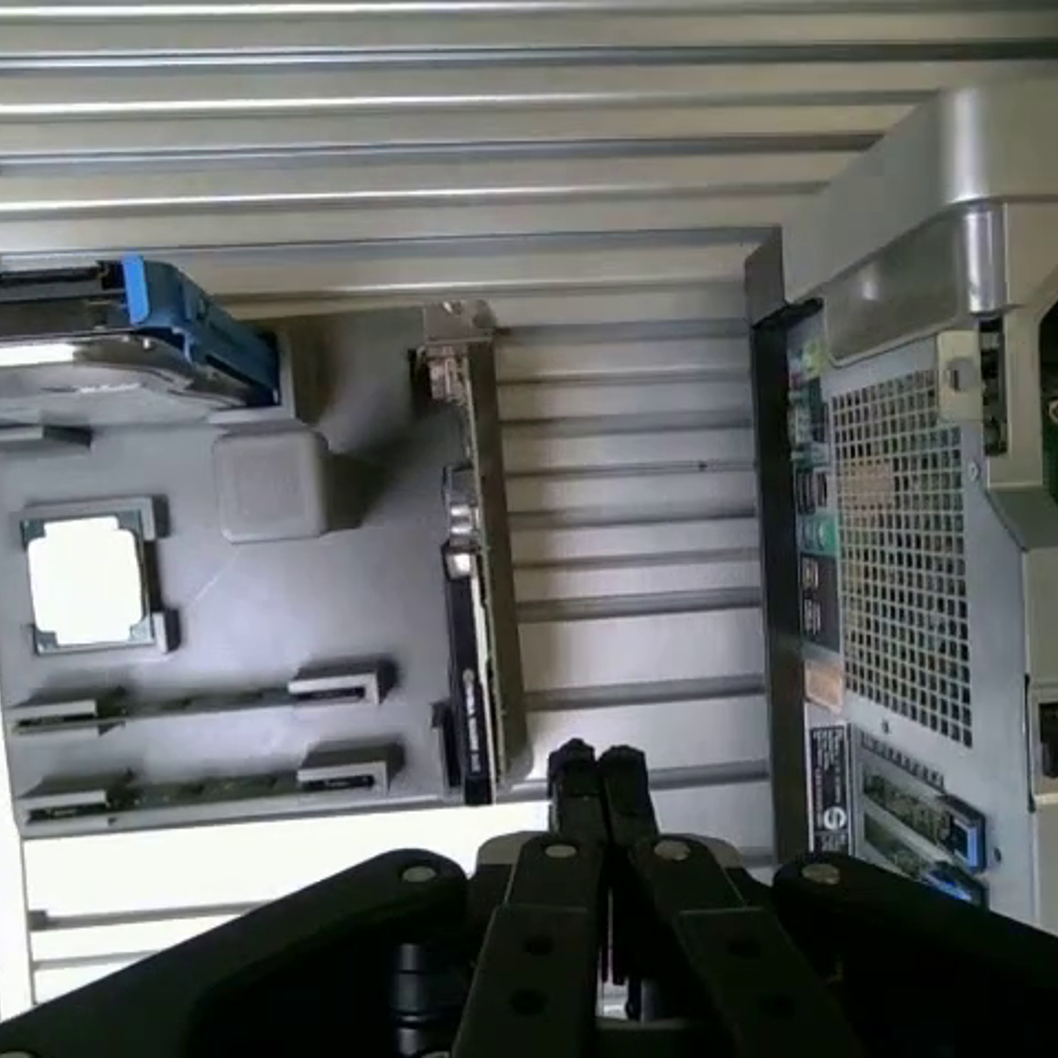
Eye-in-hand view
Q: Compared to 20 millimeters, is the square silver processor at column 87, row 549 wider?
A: Yes.
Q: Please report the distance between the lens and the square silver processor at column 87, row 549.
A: 342 millimeters.
